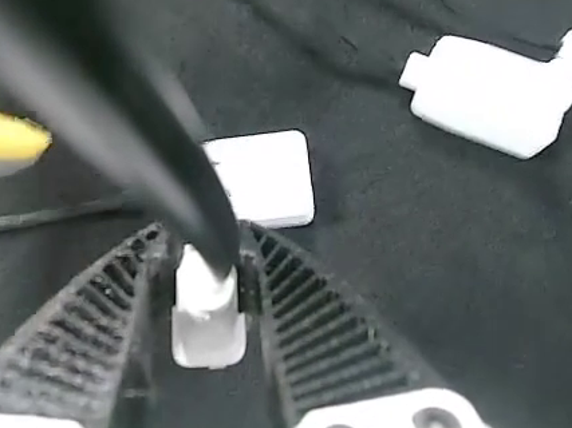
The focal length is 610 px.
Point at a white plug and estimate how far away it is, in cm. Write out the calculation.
Position in the image: (208, 328)
Edges: (175, 304), (237, 308)
Size in pixels = √((237 - 175)² + (308 - 304)²) = 62 px
True size ≈ 1.2 cm
Distance from the camera = focal length × true size / size in pixels = 610 × 1.2 / 62 = 11.8 cm
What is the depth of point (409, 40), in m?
0.245
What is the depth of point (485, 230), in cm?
22.0
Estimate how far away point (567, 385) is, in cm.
20.3
